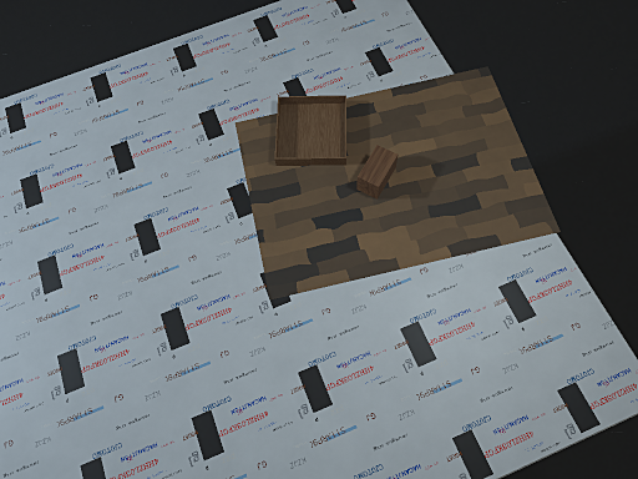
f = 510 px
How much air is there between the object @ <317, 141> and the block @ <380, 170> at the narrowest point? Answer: About 40 millimeters.
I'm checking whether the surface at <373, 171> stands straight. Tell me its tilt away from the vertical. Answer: About 90°.
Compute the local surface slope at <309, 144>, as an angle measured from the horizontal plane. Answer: About 0°.
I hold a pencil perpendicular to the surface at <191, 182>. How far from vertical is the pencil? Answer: About 0°.
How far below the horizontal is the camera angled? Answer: About 68°.
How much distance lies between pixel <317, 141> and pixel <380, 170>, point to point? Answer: About 148 millimeters.
